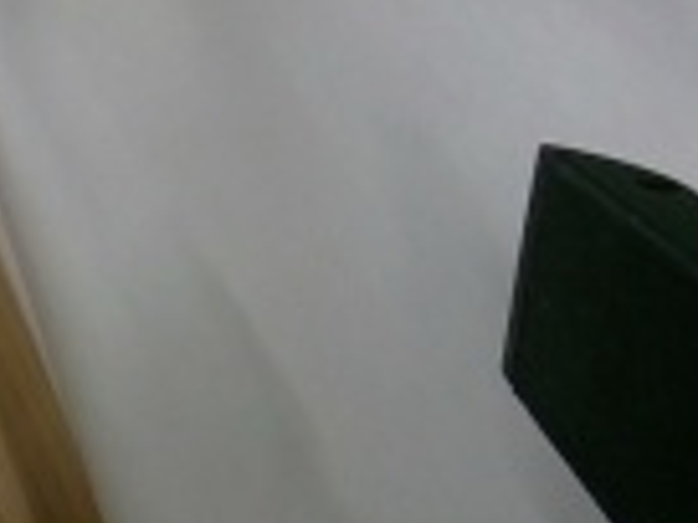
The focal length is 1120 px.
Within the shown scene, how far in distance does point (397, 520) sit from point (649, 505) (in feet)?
0.20

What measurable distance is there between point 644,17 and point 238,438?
3.84 inches

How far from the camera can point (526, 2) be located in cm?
18.6

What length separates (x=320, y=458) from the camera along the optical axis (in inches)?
5.83

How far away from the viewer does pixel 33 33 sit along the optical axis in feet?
0.52

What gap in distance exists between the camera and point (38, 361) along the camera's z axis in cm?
14.7

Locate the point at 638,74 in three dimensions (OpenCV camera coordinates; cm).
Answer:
(4.3, -2.9, 18.6)

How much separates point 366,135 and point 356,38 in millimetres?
17

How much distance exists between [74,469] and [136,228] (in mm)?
33

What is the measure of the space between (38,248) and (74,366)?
1.7cm

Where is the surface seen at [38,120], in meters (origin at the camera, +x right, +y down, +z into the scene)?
(-0.044, -0.020, 0.154)

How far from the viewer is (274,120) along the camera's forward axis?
0.543 feet

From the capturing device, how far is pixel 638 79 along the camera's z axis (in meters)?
0.18

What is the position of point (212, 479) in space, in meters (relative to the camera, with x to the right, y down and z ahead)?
(-0.017, 0.027, 0.143)

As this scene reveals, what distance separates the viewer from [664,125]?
18.2cm

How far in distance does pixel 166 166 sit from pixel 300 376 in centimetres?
3.4

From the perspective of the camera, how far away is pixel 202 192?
0.16 meters

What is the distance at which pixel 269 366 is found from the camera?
152 millimetres
